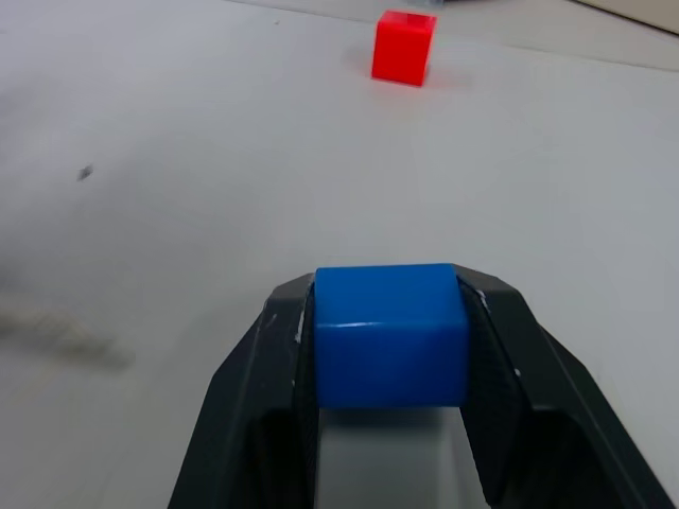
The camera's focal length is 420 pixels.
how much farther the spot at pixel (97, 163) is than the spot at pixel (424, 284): 7 cm.
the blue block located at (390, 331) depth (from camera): 7 cm.
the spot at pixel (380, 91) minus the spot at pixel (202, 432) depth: 15 cm.
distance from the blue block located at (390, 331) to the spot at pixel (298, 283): 2 cm.
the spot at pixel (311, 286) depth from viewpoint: 8 cm.
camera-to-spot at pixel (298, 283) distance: 8 cm.
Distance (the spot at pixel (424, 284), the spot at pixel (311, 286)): 2 cm.
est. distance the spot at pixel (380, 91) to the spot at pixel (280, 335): 17 cm.
